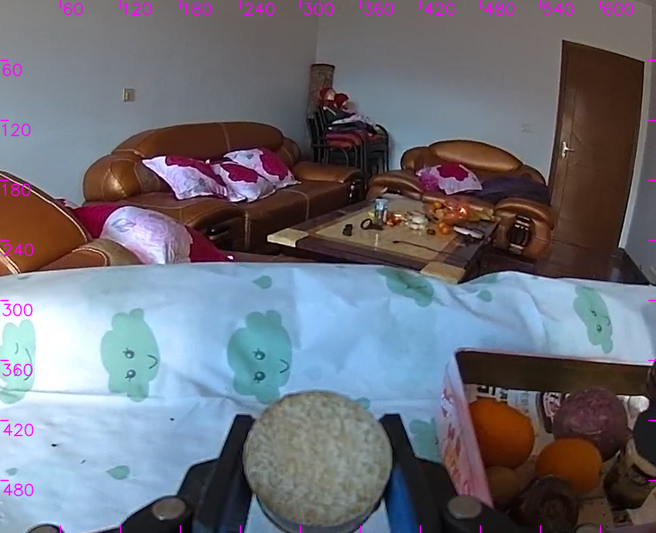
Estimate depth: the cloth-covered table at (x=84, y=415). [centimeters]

~23.7 centimeters

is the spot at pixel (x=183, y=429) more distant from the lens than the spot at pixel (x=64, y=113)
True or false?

false

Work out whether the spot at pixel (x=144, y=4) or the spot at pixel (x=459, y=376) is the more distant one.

the spot at pixel (x=144, y=4)

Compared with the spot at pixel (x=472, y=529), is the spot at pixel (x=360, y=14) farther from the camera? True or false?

true

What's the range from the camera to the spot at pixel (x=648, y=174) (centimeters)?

~324.6 centimeters

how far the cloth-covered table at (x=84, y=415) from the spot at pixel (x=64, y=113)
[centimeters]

~254.3 centimeters

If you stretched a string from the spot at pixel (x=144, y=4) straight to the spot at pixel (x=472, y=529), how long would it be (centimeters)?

~325.0 centimeters

